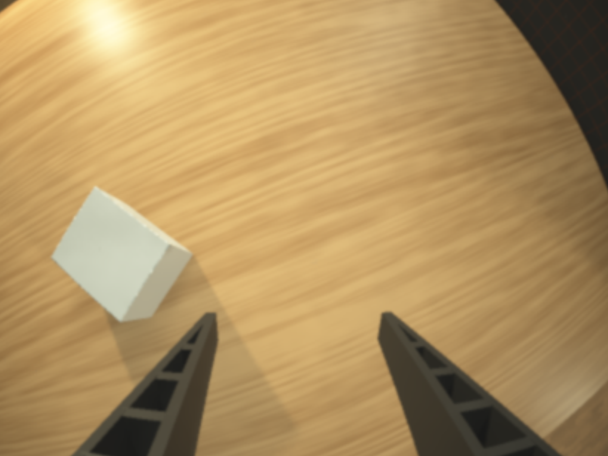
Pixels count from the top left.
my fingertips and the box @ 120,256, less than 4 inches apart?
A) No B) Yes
A
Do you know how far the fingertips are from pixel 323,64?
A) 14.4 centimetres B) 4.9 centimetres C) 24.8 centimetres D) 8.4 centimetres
C
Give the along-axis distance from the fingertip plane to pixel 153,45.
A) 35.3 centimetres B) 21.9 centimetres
B
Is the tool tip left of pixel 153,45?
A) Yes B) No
B
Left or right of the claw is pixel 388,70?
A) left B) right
B
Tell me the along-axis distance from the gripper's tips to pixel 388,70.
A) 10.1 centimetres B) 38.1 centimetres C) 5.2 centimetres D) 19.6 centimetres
D
